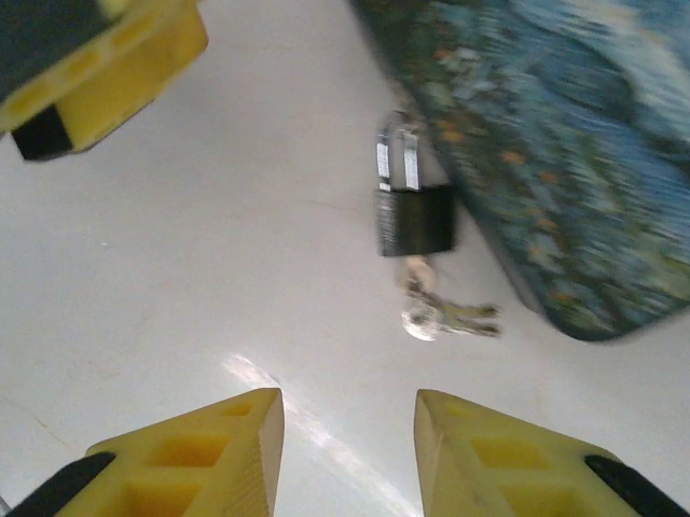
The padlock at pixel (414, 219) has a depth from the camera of 17.5 cm.
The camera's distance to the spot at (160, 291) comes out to 22.9 cm.
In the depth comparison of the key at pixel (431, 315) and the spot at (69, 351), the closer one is the key at pixel (431, 315).
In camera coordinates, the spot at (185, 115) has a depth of 23.2 cm.
